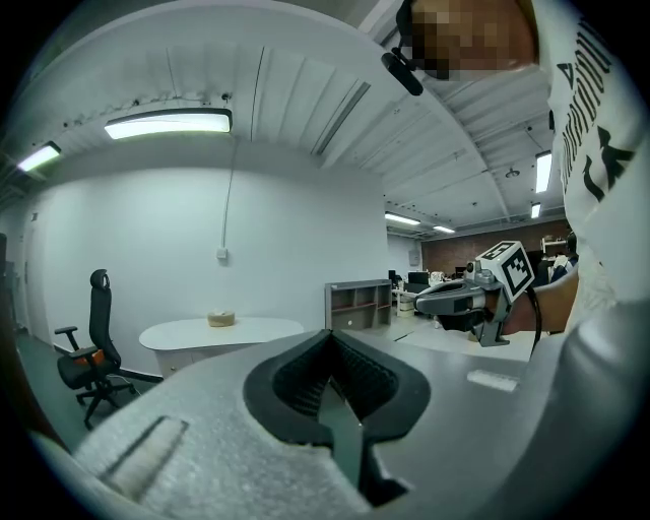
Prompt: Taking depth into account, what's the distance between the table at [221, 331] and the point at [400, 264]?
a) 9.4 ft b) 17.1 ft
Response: b

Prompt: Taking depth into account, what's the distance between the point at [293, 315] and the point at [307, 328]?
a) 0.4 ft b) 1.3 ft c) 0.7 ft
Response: c

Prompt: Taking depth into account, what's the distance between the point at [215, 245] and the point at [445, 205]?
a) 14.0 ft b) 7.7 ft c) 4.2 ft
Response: a

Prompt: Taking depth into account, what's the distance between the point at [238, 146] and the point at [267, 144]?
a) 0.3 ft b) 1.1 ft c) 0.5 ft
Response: b

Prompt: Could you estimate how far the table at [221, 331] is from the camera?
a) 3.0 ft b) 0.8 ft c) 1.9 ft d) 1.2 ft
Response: a

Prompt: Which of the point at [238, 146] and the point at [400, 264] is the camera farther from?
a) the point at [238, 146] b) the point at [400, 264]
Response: b

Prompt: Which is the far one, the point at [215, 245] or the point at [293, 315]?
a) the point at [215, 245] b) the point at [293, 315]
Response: b

